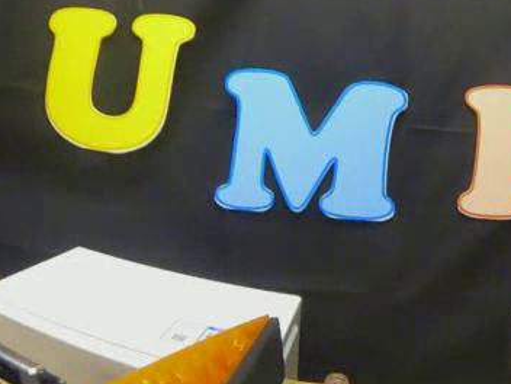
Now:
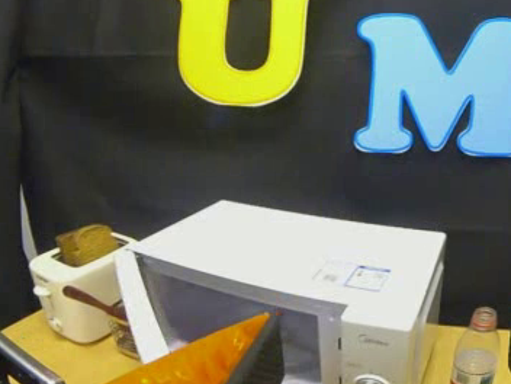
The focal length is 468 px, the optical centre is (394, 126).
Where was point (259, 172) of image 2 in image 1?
[117, 220]
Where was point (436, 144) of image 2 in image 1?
[297, 205]
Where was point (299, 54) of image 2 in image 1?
[165, 103]
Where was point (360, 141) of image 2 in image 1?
[221, 197]
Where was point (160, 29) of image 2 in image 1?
[30, 62]
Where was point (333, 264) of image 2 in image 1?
[182, 323]
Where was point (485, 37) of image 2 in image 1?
[353, 99]
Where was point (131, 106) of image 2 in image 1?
out of view
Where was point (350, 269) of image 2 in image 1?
[198, 335]
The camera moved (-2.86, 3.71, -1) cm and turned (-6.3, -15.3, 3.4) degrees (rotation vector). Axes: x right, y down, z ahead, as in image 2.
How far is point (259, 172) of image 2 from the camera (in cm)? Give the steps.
Same point in image 1: (117, 220)
Lens distortion: too large to triangulate
Estimated depth ≈ 99.7 cm
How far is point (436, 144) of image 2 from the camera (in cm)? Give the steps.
Same point in image 1: (297, 205)
Lens distortion: too large to triangulate
Estimated depth ≈ 94.0 cm
